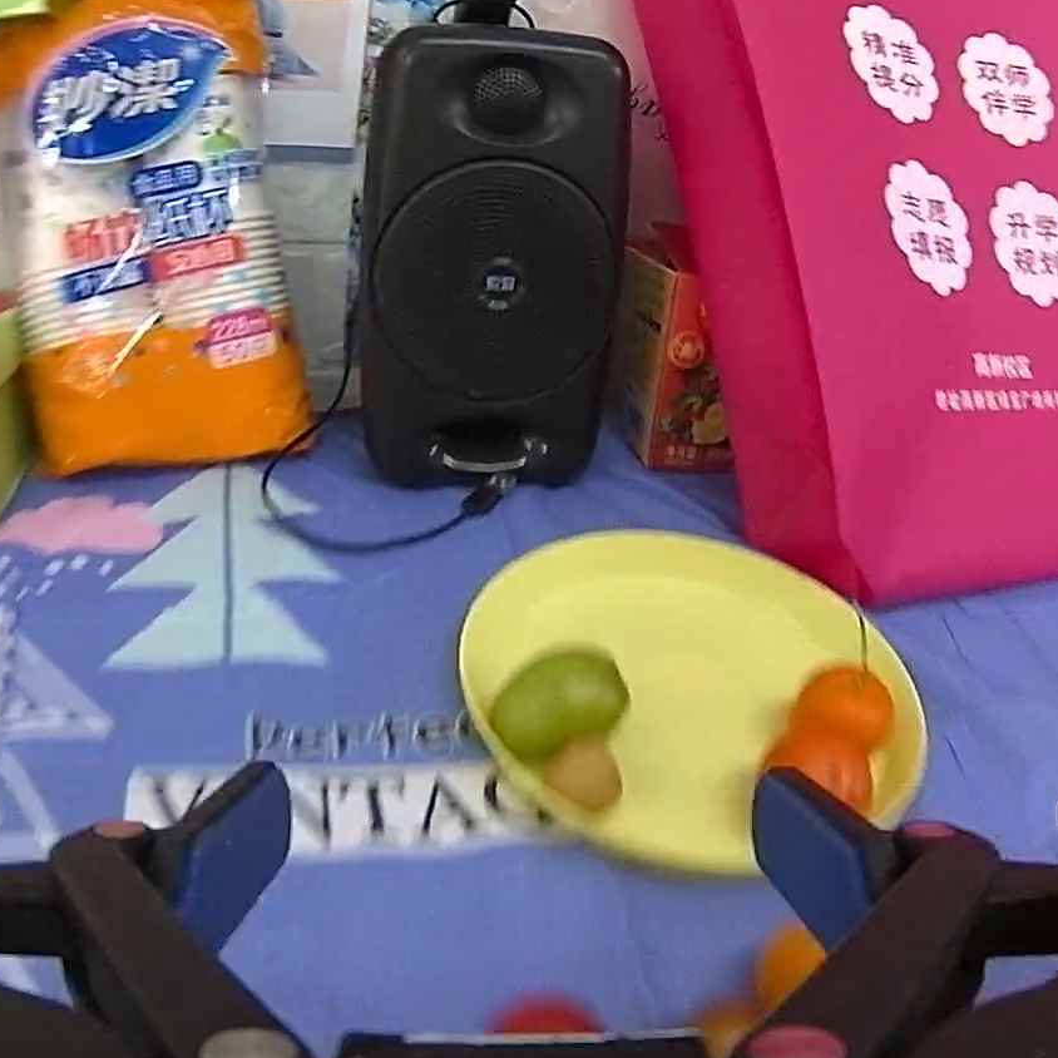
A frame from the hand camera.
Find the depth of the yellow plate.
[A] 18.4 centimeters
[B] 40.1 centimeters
B
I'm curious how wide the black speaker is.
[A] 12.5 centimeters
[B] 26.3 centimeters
A
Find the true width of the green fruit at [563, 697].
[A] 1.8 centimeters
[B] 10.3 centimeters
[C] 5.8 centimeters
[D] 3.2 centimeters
D
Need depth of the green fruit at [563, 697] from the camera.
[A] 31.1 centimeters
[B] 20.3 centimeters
A
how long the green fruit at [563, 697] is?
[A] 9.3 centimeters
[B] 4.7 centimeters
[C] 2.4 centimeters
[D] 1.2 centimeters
B
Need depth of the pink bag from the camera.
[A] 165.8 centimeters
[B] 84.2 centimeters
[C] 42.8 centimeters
C
